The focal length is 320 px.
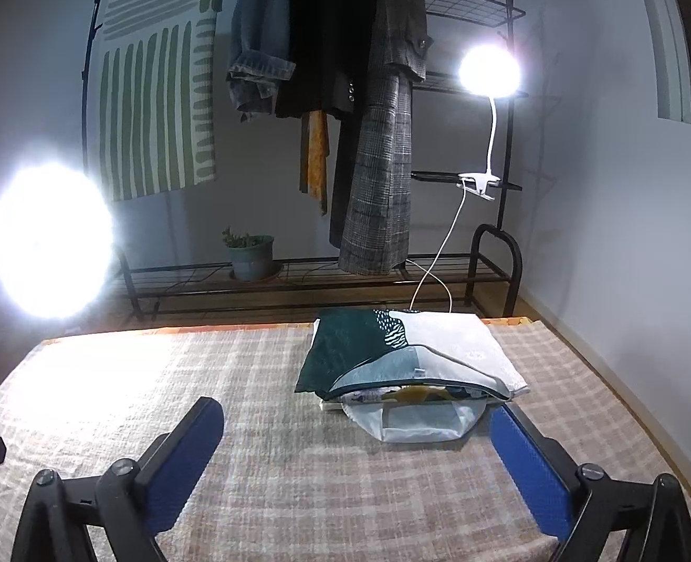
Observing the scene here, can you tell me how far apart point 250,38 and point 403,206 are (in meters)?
0.535

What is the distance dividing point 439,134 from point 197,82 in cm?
102.4

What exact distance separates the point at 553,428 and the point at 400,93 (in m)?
0.657

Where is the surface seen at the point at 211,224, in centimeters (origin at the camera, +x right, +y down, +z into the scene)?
(-62.4, -26.8, 139.0)

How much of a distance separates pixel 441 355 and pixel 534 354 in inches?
8.09

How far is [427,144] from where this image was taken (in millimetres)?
1299

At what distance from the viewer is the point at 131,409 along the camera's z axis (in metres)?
0.316

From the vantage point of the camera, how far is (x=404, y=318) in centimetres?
46.3

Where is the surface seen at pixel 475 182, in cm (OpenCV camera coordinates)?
(34.1, -26.2, 76.4)

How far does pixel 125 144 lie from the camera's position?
71.9cm

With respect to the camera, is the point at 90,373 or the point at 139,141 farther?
the point at 139,141

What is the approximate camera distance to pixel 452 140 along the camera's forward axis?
129.7 cm

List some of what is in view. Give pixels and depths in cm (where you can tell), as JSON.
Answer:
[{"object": "potted plant", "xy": [249, 255], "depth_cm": 92.0}, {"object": "clip lamp", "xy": [488, 72], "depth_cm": 54.3}, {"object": "clothes rack", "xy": [510, 142]}]

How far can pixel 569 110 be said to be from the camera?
35.96 inches

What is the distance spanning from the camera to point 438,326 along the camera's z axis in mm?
444

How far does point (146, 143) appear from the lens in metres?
0.731

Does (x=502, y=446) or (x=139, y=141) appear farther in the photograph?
(x=139, y=141)
